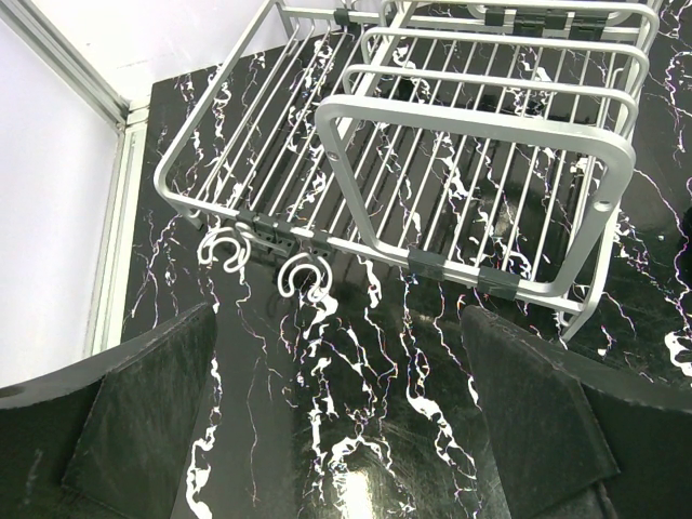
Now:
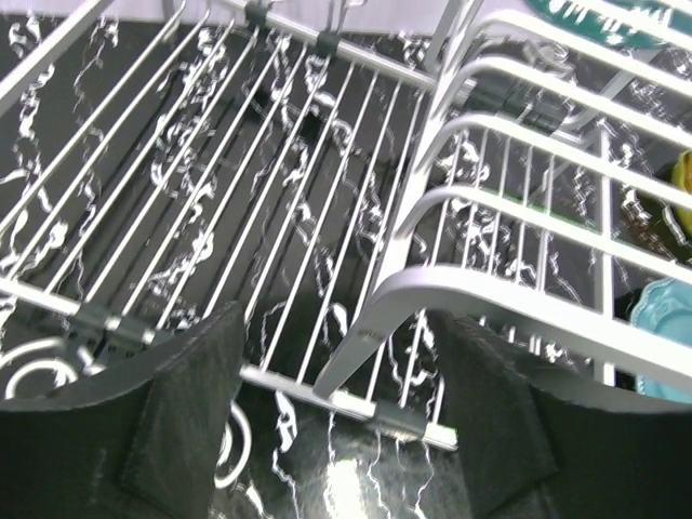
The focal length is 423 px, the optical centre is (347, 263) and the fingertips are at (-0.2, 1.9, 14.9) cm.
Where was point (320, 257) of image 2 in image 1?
[405, 188]
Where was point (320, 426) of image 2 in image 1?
[398, 293]
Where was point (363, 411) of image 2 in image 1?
[400, 255]
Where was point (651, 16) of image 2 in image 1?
out of view
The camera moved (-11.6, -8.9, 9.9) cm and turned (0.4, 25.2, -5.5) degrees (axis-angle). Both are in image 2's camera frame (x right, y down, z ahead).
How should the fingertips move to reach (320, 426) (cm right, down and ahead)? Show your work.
Match in image 1: (398, 293)
Lens distortion: small
Without the rotation = (398, 293) rotated by (-0.4, -25.2, 5.5) degrees = (204, 293)
Disparity in y = 293 - 426 = -133 px
Pixels from centre = 293 - 263 = 30 px
Depth = (focal length × move down - pixels from centre × move ahead) / disparity = (423 × (-8.9) - 30 × 9.9) / (-133) = (-3764.7 - 297) / (-133) = -4061.7 / (-133) = 30.5 cm
Right of the camera = (x - centre x) × depth / focal length = (320 - 347) × 30.5 / 423 = -1.9 cm
Down from the camera = (y - centre y) × depth / focal length = (426 - 263) × 30.5 / 423 = 11.8 cm
Offset = (right, down, depth) - fingertips = (-1.9, 11.8, 30.5) - (-0.2, 1.9, 14.9) = (-1.7, 9.9, 15.6) cm
Between the fingers? no
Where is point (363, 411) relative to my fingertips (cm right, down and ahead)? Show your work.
Match in image 1: (400, 255)
Lens distortion: small
Without the rotation = (400, 255) rotated by (-0.4, -25.2, 5.5) degrees = (210, 254)
Disparity in y = 254 - 411 = -157 px
Pixels from centre = 254 - 263 = -9 px
Depth = (focal length × move down - pixels from centre × move ahead) / disparity = (423 × (-8.9) - (-9) × 9.9) / (-157) = (-3764.7 - (-89.1)) / (-157) = -3675.6 / (-157) = 23.4 cm
Right of the camera = (x - centre x) × depth / focal length = (363 - 347) × 23.4 / 423 = 0.9 cm
Down from the camera = (y - centre y) × depth / focal length = (411 - 263) × 23.4 / 423 = 8.2 cm
Offset = (right, down, depth) - fingertips = (0.9, 8.2, 23.4) - (-0.2, 1.9, 14.9) = (1.1, 6.3, 8.5) cm
Between the fingers? no
